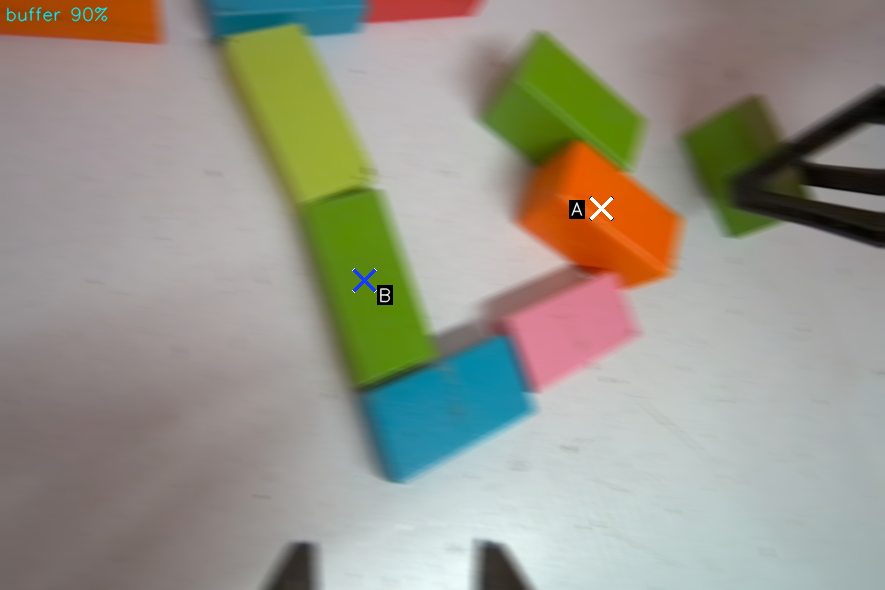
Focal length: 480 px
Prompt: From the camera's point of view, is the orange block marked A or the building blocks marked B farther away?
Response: The orange block

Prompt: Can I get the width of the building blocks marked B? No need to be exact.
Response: 3 centimetres

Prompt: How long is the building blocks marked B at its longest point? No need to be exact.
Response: 6 centimetres

